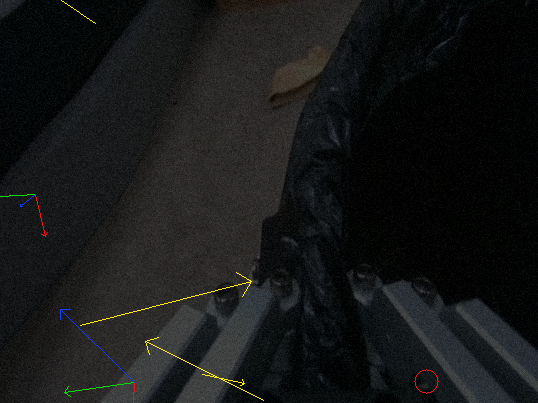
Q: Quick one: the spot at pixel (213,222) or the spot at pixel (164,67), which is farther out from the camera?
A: The spot at pixel (164,67).
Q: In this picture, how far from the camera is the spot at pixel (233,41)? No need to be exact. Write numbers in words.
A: Ninety-four centimetres.
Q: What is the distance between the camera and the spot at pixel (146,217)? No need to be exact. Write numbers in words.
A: Sixty-one centimetres.
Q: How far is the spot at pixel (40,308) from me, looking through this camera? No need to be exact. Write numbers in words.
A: Fifty-five centimetres.
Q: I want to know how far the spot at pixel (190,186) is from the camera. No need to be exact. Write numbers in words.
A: Sixty-three centimetres.
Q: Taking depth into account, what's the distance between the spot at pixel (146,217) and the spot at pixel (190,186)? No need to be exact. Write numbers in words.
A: Eleven centimetres.
